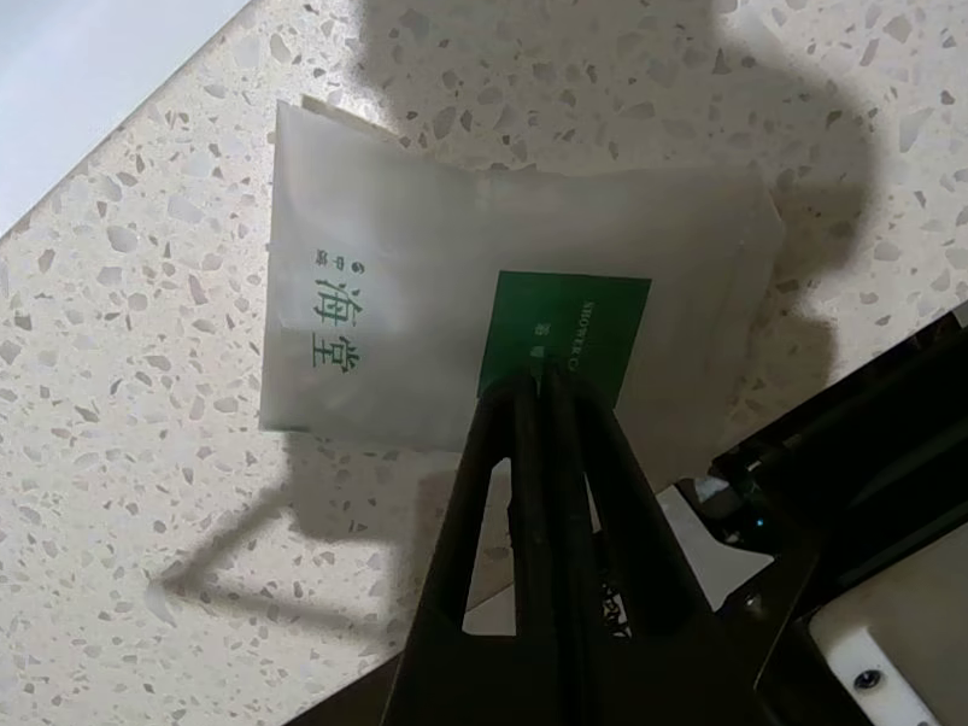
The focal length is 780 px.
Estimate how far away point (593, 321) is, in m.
0.145
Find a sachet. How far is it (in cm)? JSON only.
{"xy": [426, 315], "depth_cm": 14.1}
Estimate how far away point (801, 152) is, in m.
0.148
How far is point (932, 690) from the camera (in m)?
0.276
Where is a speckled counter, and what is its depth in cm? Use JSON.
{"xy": [5, 569], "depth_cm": 19.0}
